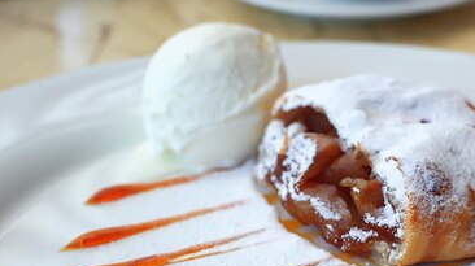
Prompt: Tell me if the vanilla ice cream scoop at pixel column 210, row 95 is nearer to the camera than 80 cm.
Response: yes

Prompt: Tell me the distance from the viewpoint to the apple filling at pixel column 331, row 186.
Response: ~39.6 cm

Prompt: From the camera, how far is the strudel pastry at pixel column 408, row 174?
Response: ~37.0 cm

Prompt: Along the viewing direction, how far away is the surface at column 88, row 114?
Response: ~43.9 cm

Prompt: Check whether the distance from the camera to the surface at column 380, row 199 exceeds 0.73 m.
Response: no

